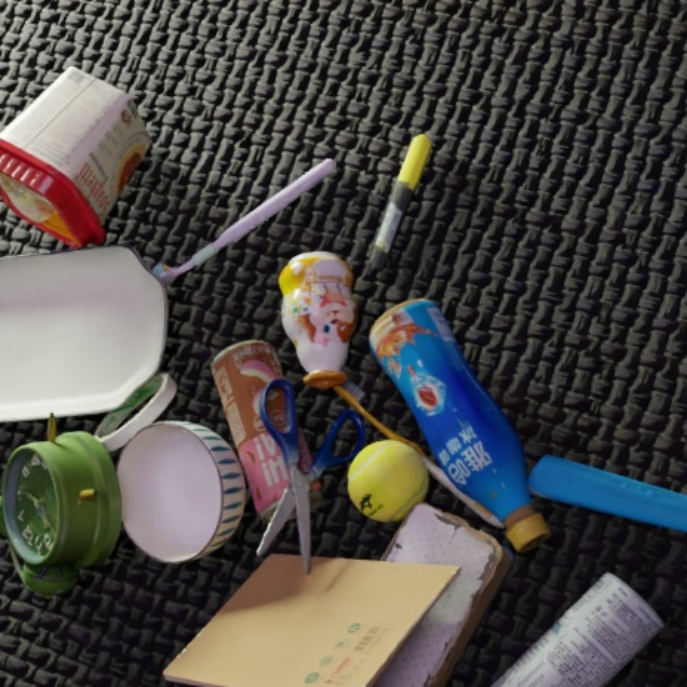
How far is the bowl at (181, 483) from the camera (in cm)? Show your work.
Edge pixels: (180, 421), (180, 563)
Physical size ≈ 11.8 cm
Size in pixels = 563 - 421 = 142 px
Focal length ≈ 1360 px
Depth = focal length × physical size / size in pixels = 1360 × 11.8 / 142 = 113.0 cm
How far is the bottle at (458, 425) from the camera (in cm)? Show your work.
Edge pixels: (391, 308), (536, 547)
Physical size ≈ 22.1 cm
Size in pixels = √((536 - 391)² + (547 - 308)²) = 280 px
Depth = focal length × physical size / size in pixels = 1360 × 22.1 / 280 = 107.3 cm
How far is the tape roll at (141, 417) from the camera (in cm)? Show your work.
Edge pixels: (100, 442), (175, 380)
Physical size ≈ 8.3 cm
Size in pixels = √((175 - 100)² + (442 - 380)²) = 97 px
Depth = focal length × physical size / size in pixels = 1360 × 8.3 / 97 = 116.4 cm
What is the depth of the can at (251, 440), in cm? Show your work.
Edge pixels: (233, 344), (280, 500)
Physical size ≈ 13.6 cm
Size in pixels = √((280 - 233)² + (500 - 344)²) = 163 px
Depth = focal length × physical size / size in pixels = 1360 × 13.6 / 163 = 113.5 cm
